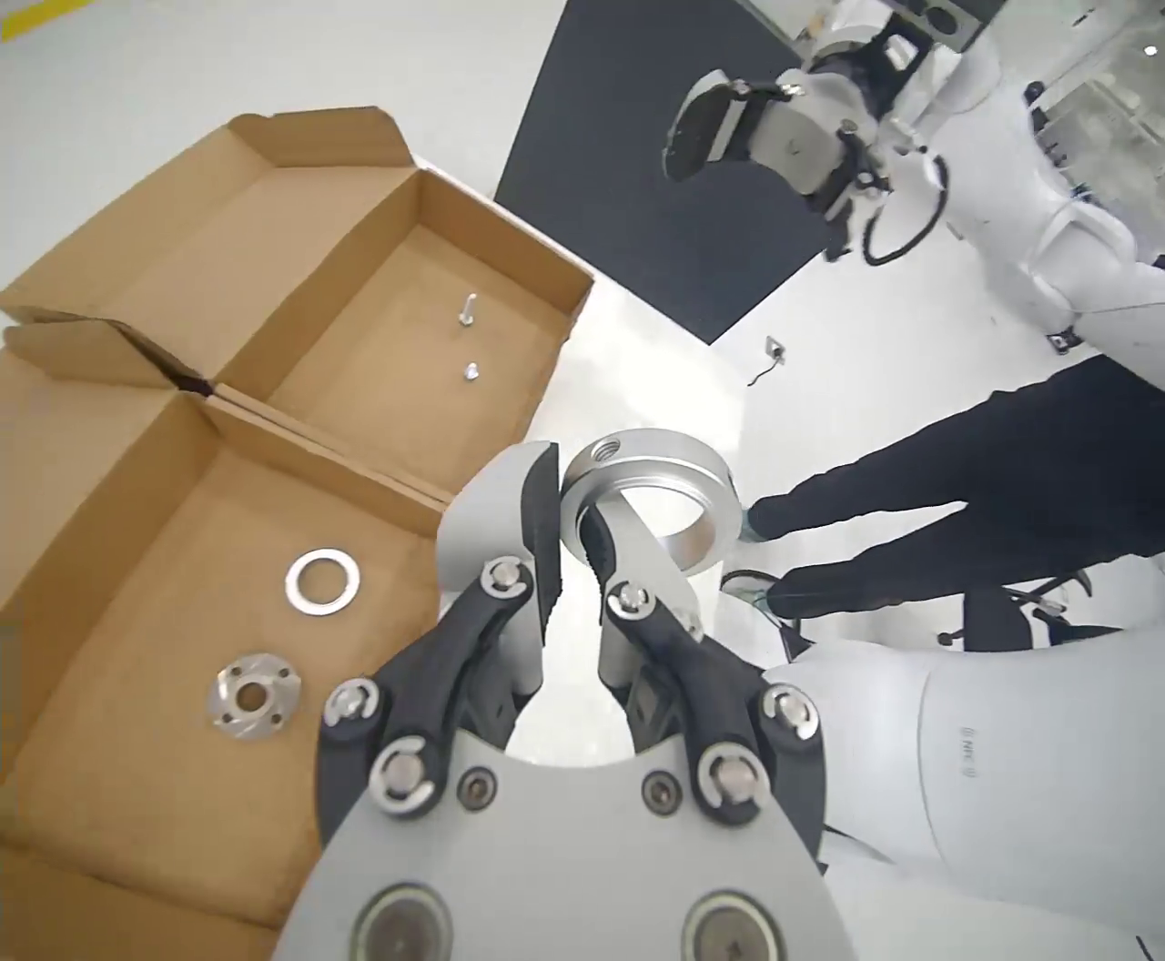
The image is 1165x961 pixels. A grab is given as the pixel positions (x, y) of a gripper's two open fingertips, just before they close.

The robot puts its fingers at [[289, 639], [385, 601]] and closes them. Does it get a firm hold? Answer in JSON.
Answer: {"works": false, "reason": "slips"}

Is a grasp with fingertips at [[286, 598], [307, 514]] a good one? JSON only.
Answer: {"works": false, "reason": "finger_hits_object"}

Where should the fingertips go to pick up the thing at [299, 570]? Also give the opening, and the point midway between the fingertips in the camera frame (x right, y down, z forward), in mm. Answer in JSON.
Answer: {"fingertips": [[274, 603], [369, 563]], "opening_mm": 71, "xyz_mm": [-188, 75, 334]}

